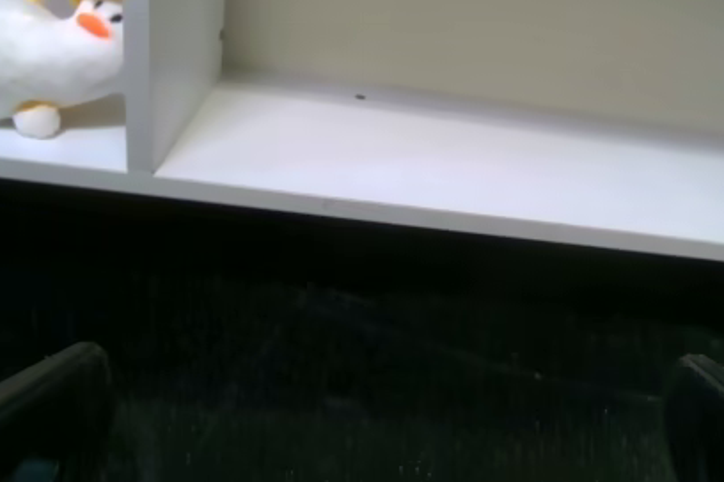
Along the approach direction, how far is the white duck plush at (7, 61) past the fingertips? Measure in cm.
roughly 21.0 centimetres
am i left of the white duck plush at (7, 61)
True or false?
false
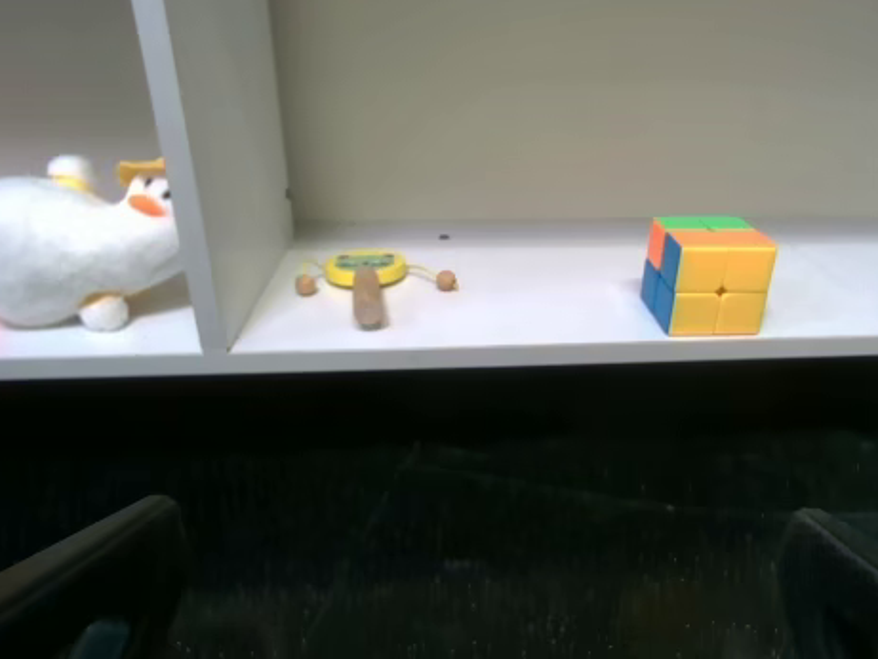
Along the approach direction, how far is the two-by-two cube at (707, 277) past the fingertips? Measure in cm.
roughly 22.1 centimetres
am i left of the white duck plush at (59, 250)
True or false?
false
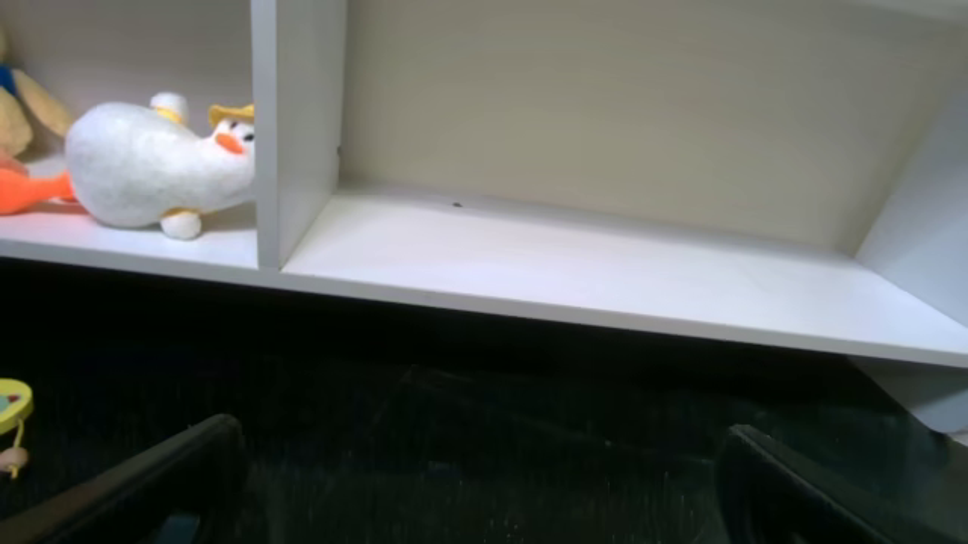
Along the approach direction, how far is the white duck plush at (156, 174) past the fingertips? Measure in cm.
roughly 21.0 centimetres
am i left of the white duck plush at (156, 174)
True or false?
false
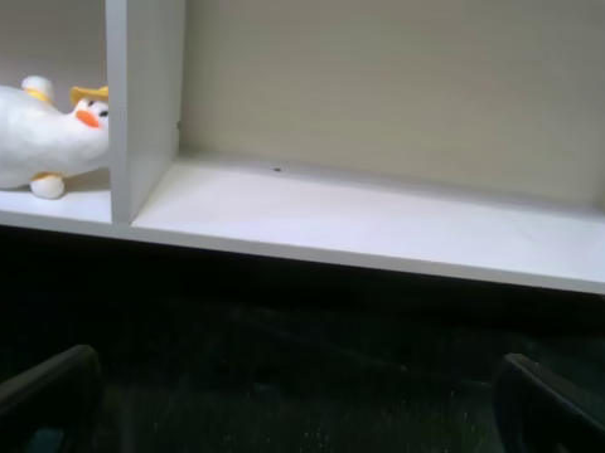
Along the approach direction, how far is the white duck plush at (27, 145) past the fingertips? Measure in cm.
roughly 21.0 centimetres
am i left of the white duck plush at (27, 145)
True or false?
false
